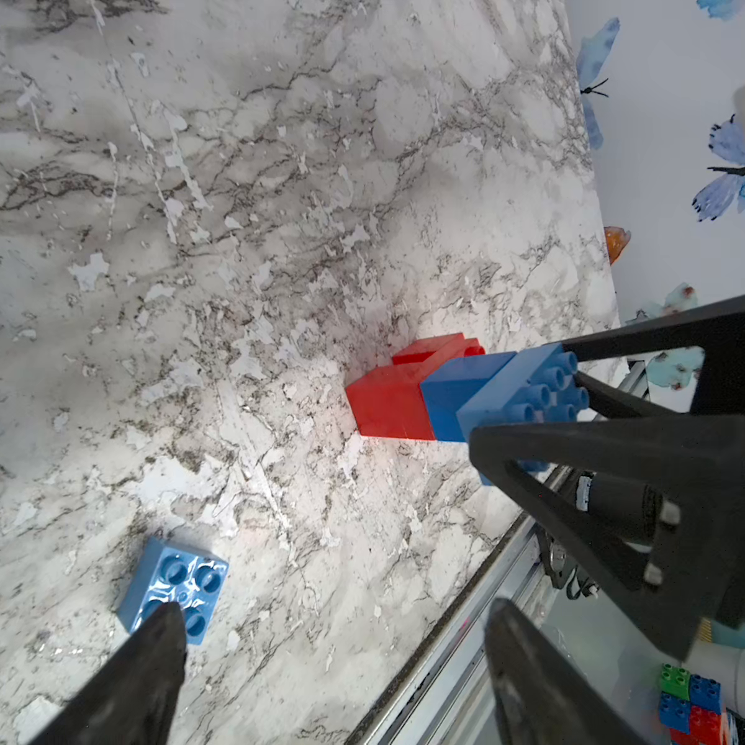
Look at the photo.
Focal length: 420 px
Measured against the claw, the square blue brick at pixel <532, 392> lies right.
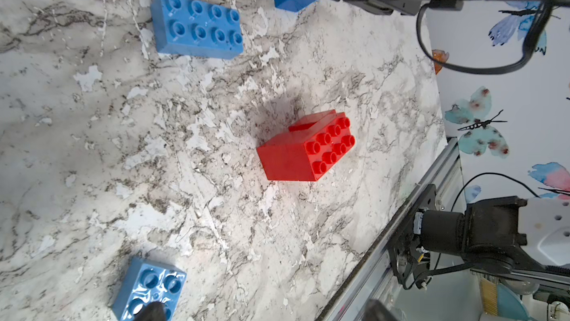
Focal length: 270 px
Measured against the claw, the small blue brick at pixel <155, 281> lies left.
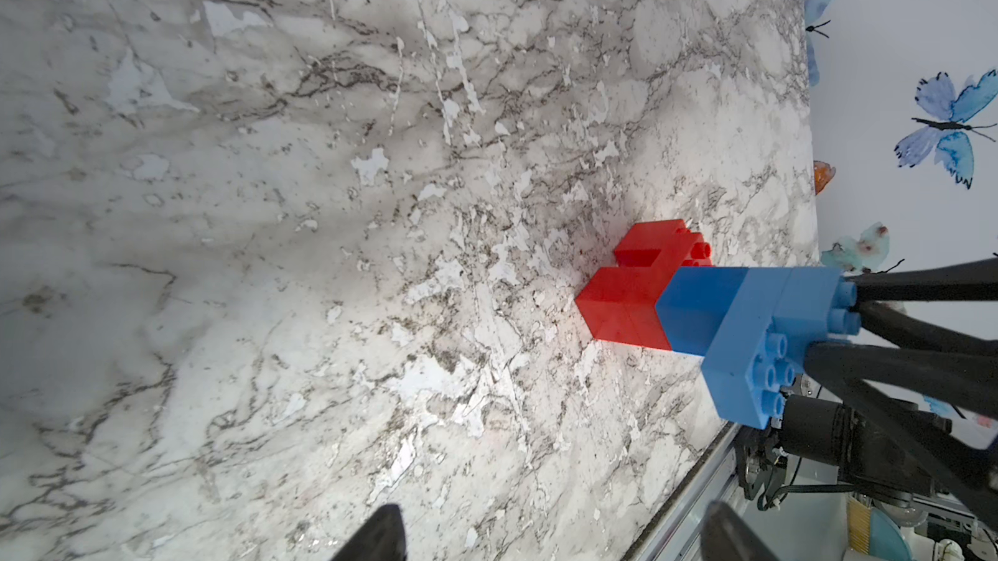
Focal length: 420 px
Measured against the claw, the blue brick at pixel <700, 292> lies right.
